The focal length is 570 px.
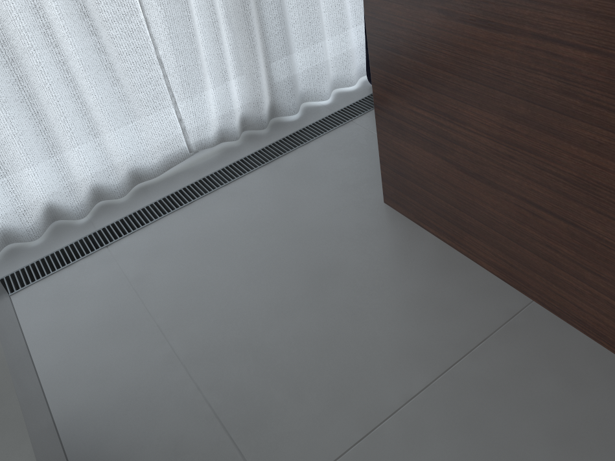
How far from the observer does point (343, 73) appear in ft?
8.09

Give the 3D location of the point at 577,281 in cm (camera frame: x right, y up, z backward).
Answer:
(62, -12, -132)

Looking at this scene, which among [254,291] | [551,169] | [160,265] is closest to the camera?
[551,169]

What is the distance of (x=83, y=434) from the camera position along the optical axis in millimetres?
1412

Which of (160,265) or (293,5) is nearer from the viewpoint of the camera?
(160,265)

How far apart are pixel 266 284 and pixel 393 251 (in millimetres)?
383

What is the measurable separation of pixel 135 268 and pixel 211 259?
0.81 ft

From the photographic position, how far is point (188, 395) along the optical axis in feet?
4.74

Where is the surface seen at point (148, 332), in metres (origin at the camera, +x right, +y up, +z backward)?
(-0.44, -0.28, -1.62)

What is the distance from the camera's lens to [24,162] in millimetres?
1905

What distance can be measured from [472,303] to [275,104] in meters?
1.24

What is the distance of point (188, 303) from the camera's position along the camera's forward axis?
1678mm

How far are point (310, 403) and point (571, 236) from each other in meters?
0.70

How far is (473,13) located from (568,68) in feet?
0.78

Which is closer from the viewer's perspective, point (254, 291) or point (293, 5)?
point (254, 291)

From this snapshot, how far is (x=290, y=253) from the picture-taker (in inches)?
69.6

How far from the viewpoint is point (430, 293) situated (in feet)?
5.13

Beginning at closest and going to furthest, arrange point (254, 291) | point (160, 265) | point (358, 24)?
point (254, 291) → point (160, 265) → point (358, 24)

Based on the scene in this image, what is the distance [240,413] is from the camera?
4.54 feet

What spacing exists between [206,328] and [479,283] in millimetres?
749

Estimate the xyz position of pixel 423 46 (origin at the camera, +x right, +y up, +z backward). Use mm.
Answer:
(280, 441, -1342)

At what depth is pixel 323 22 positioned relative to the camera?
90.5 inches

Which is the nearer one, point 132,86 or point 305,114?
point 132,86
